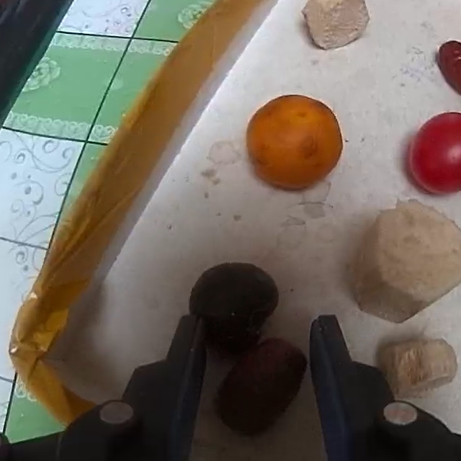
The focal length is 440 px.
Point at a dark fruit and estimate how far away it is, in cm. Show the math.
Position in the image: (235, 295)
Opposite edges: (195, 284), (264, 323)
Apparent span = sqrt((264 - 195)**2 + (323 - 284)**2) = 79 px
True span ~ 2.3 cm
Depth = focal length * true span / apparent span = 440 * 2.3 / 79 = 12.8 cm
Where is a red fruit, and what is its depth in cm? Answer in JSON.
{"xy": [448, 155], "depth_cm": 14.4}
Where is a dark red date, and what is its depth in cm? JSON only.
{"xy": [460, 64], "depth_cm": 17.9}
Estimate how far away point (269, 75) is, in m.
0.18
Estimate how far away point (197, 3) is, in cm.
20.2
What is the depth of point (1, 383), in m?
0.12
